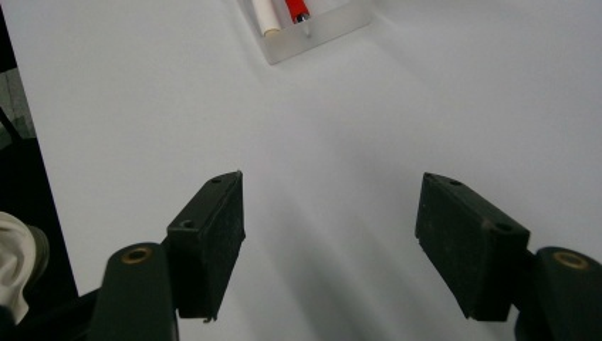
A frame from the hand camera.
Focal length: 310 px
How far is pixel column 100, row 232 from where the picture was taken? 15.6 centimetres
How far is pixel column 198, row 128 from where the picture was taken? 17.5 centimetres
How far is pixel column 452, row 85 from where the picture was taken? 15.8 centimetres
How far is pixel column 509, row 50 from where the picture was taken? 16.2 centimetres
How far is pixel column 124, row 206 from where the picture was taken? 16.1 centimetres
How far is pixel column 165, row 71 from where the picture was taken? 20.4 centimetres
